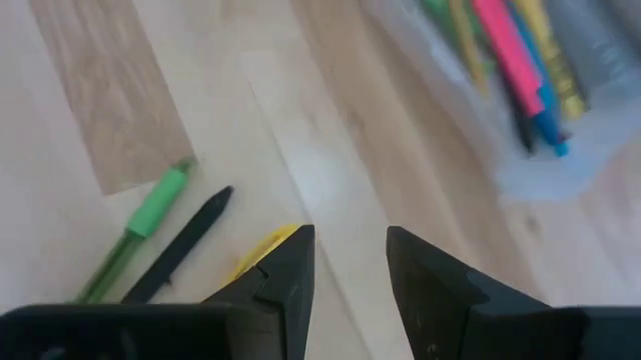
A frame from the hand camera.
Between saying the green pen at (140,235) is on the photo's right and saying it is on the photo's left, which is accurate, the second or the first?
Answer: the second
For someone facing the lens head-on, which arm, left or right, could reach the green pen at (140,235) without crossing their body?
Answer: right
